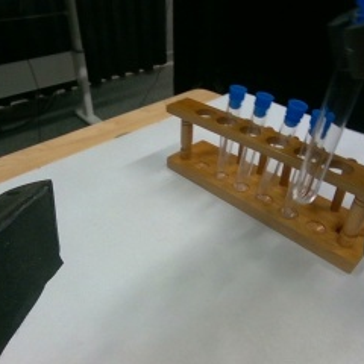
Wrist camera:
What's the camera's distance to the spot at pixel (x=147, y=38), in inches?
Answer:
Close to 99.8 inches.
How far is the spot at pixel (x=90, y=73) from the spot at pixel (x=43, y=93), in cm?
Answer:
Just about 36.0 centimeters.
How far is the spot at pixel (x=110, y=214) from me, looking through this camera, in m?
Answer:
Somewhere near 0.353 meters.
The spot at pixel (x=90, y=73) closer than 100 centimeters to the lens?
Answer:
No
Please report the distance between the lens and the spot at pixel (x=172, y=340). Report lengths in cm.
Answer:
It's 24.2 centimeters away.
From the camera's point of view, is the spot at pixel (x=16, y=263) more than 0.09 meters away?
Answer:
No
